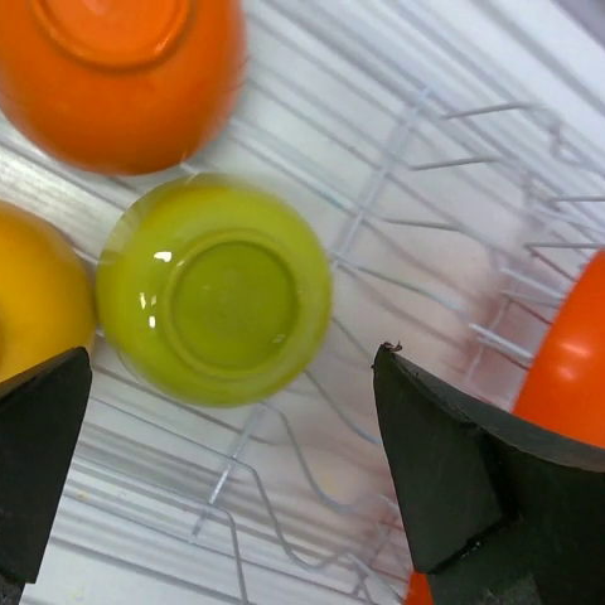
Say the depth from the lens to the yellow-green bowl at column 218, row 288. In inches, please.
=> It's about 7.6 inches away.
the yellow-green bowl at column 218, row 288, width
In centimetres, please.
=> roughly 10.2 centimetres
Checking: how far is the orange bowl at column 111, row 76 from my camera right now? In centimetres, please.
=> It's about 17.6 centimetres away.
